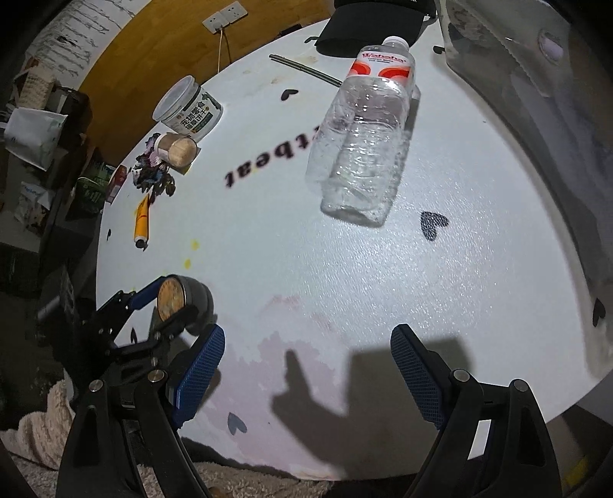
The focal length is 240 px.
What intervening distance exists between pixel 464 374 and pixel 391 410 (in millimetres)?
118

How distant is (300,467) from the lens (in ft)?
0.563

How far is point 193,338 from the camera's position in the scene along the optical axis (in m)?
0.246

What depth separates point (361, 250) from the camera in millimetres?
190

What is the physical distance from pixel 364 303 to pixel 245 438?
19.6cm

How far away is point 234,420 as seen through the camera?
208mm

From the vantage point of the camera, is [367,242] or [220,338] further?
[367,242]

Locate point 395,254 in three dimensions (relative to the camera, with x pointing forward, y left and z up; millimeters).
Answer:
(179, -69, 7)

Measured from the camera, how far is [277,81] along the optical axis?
275 mm

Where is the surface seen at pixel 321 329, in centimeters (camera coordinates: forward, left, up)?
(19.2, -1.0, -5.4)

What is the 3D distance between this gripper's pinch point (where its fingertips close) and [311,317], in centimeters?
6.9

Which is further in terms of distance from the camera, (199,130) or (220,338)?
(199,130)

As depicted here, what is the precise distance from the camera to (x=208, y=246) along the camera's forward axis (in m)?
0.258

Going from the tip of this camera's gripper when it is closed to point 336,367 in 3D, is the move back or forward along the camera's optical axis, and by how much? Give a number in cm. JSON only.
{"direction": "forward", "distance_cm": 5.2}

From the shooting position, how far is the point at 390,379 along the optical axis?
0.163m

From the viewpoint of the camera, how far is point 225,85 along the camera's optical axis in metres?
0.332

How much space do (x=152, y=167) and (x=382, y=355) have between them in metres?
0.418

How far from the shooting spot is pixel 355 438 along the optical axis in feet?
0.528

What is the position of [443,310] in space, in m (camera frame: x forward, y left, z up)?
(0.157, -0.102, -0.035)

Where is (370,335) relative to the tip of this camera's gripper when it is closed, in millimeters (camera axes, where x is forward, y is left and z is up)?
(47, -47, -19)

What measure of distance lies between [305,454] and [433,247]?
22.2cm

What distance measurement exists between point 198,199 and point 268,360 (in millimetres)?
221

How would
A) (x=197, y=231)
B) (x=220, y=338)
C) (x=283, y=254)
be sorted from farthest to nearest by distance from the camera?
(x=197, y=231), (x=283, y=254), (x=220, y=338)

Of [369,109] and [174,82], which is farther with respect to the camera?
[174,82]

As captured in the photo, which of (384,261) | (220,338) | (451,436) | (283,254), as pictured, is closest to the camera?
(451,436)

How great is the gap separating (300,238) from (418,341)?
0.478 ft

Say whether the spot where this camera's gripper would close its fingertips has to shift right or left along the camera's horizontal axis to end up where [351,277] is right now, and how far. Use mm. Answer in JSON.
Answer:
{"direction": "right", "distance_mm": 33}
